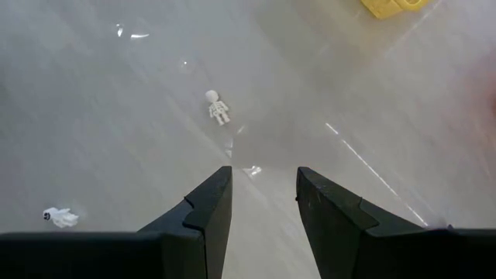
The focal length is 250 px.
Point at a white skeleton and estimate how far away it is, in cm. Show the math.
Pixel: (218, 109)
Edge pixels: (214, 91), (221, 125)
Span in the image = √((221 - 214)² + (125 - 91)²) = 35 px
Physical span ≈ 3.4 cm
Distance from the camera = focal length · physical span / span in the image = 250 · 3.4 / 35 = 24.3 cm
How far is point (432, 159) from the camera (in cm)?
22.4
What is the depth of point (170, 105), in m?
0.254
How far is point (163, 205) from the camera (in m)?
0.259
